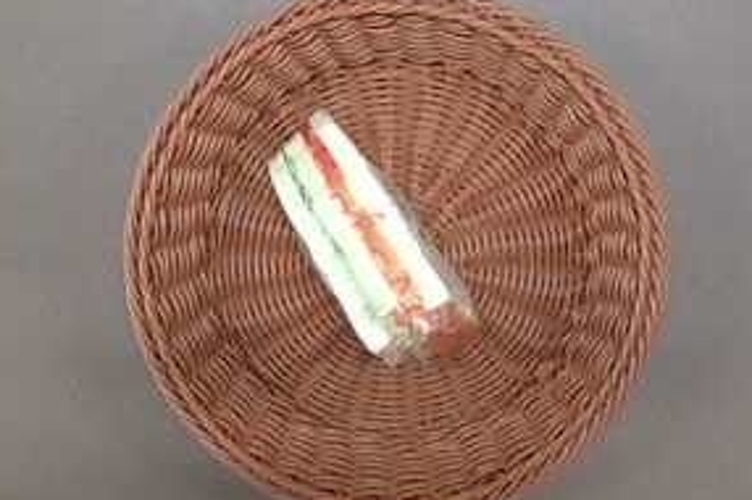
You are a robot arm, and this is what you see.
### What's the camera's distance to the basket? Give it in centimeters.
58.7

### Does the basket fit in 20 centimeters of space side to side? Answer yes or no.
no

